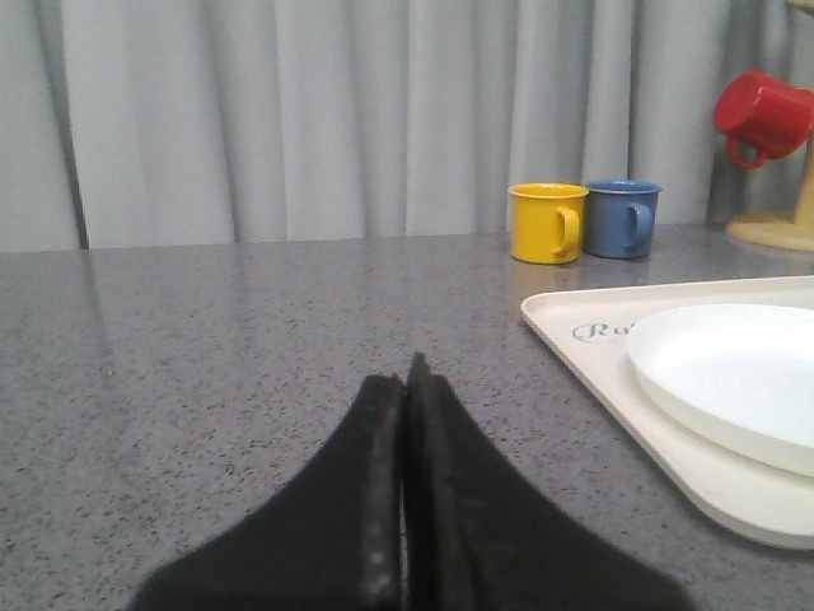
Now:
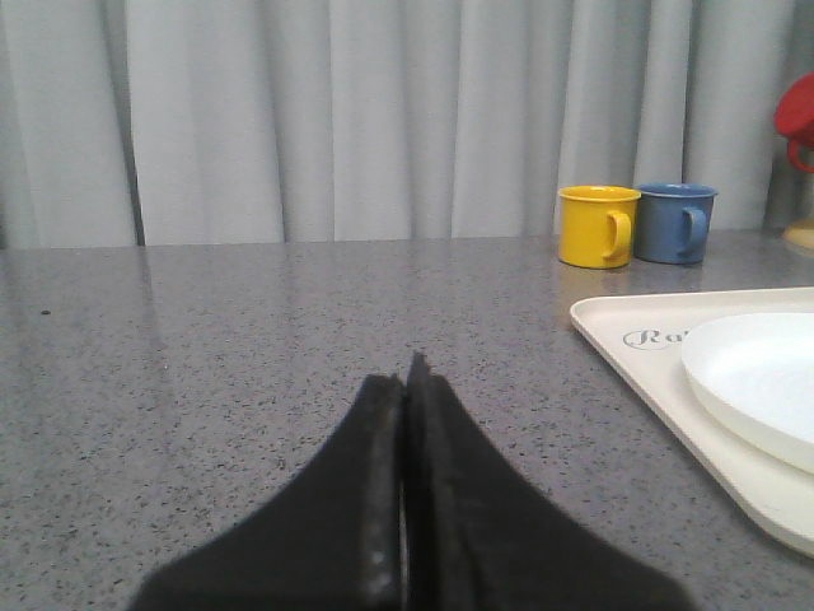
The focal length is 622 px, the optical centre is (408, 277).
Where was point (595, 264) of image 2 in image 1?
[546, 260]
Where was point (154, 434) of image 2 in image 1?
[97, 443]
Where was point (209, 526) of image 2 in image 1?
[154, 535]
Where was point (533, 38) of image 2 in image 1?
[482, 37]
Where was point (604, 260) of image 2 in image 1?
[554, 256]
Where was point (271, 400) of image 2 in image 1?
[220, 404]
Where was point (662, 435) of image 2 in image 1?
[609, 426]
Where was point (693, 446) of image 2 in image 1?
[639, 435]
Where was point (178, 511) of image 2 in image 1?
[122, 520]
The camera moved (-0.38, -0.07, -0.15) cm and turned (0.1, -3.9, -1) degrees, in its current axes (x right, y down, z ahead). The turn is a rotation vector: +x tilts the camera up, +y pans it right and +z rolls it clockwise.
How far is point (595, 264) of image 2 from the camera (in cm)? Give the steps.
Same point in image 1: (546, 260)
Lens distortion: small
With the camera's turn undone = (546, 260) rotated by (-0.1, 3.9, 1) degrees = (591, 264)
Disparity in x = 591 - 595 = -4 px, too small to triangulate
Estimated depth ≈ 58.8 cm
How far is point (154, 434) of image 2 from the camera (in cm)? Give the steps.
Same point in image 1: (97, 443)
Lens distortion: small
With the camera's turn undone = (97, 443) rotated by (-0.1, 3.9, 1) degrees = (145, 434)
Disparity in x = 145 - 154 = -9 px, too small to triangulate
Estimated depth ≈ 31.9 cm
